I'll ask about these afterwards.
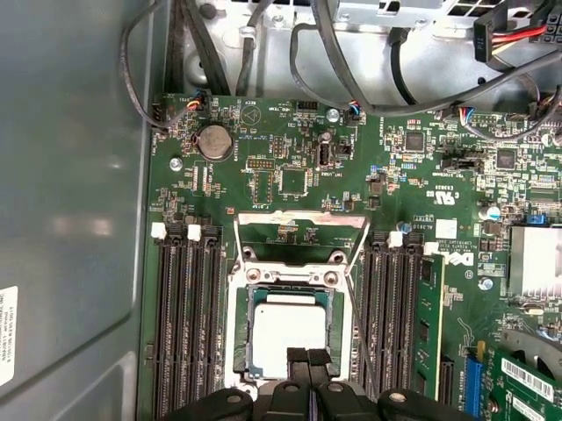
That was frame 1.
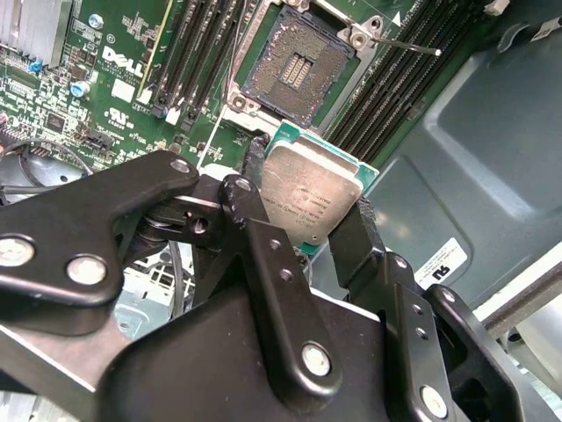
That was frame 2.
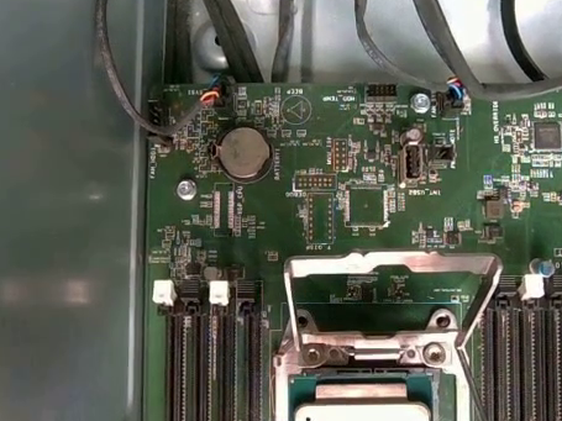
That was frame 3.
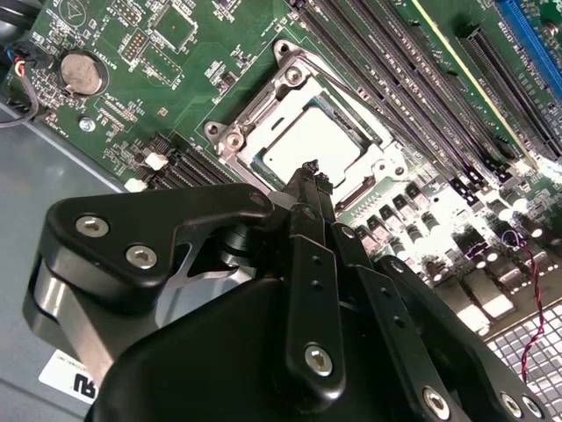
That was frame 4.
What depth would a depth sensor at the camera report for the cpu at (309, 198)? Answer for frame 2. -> Somewhere near 5.7 inches.
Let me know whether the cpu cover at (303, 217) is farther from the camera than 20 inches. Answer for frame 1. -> no
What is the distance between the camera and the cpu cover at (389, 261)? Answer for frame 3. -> About 7.3 inches from the camera.
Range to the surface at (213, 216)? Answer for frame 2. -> Around 4.3 inches.
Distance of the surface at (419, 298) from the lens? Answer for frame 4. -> Around 4.1 inches.
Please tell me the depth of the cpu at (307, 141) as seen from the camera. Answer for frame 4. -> Estimated at 7.3 inches.
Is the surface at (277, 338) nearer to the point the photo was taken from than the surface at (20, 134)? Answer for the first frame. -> no
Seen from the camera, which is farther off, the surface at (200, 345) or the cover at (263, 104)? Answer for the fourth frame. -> Looks like the cover at (263, 104).
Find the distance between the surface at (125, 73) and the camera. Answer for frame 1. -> The surface at (125, 73) sits about 6.8 inches away.
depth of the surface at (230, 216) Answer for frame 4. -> Roughly 4.0 inches from the viewpoint.
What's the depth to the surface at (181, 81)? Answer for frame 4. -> 7.1 inches.
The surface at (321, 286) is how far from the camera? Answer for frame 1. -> The camera is 8.2 inches from the surface at (321, 286).
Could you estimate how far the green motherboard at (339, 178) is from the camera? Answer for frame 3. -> About 7.7 inches.
